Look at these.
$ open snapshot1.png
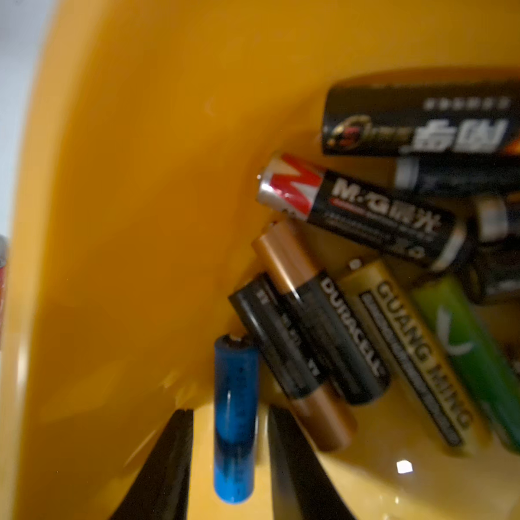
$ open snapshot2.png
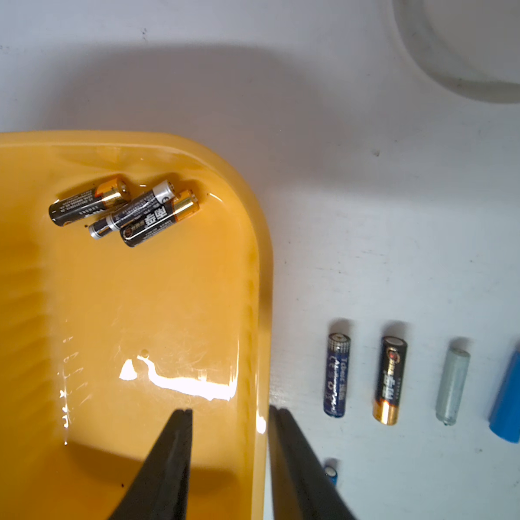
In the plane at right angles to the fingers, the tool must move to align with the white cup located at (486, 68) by 13 cm to the right and 10 cm up.
